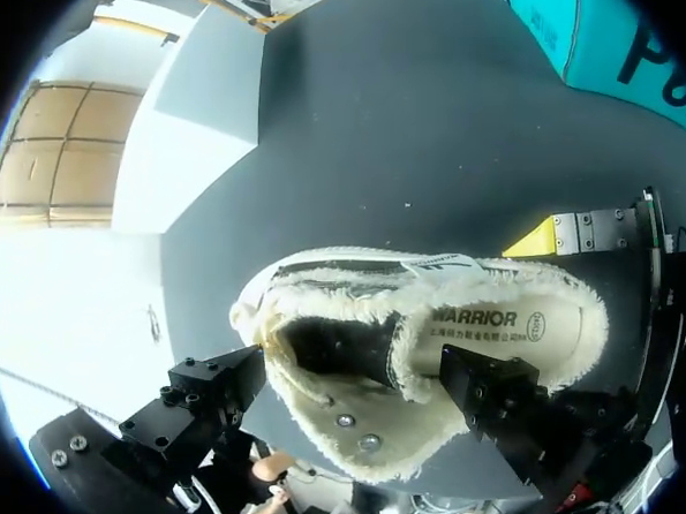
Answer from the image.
1. Please tell me the depth of the printed insole at [481, 318] as seen from the camera. Give it in cm. Roughly is fine.
12
2. Could you figure out which of the surface at [232, 66] and the surface at [338, 309] is farther away?
surface at [232, 66]
3. So how far away from us is the surface at [321, 158] in this picture in cm? Roughly is fine.
21
4. Estimate how far from the lens the surface at [510, 240] is. Give it in cm. Roughly is fine.
13
5. From the camera's point of view, is the surface at [396, 155] more than 10 cm away?
yes
6. Could you estimate how far the surface at [409, 62] is from the camera in cm? Roughly is fine.
16
